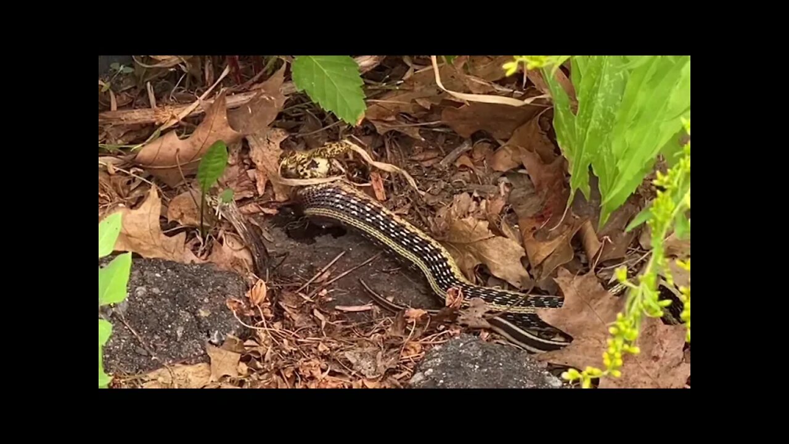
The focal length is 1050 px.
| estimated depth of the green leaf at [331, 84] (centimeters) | 86.0 |
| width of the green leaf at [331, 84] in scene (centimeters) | 4.6 |
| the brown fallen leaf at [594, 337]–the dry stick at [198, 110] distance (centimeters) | 40.2 |
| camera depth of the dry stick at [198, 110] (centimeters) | 94.0 |
